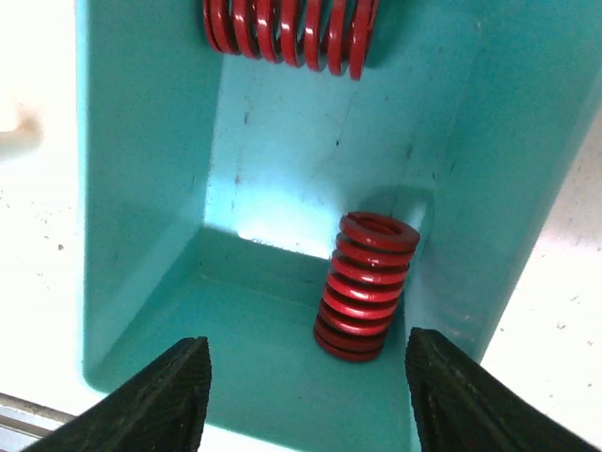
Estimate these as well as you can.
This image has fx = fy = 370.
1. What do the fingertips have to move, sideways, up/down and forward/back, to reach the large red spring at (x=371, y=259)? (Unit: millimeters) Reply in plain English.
It's 23 millimeters to the right, 5 millimeters up and 36 millimeters forward.
